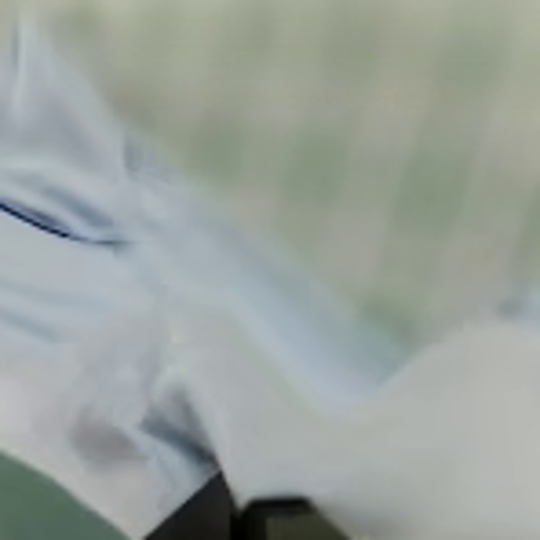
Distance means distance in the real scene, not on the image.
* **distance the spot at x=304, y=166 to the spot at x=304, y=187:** 0.5in
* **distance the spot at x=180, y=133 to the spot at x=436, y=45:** 6.7in
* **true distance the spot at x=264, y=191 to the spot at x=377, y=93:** 3.5in
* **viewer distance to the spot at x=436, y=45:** 19.0in
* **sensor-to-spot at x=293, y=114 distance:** 20.6in
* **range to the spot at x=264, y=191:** 20.6in
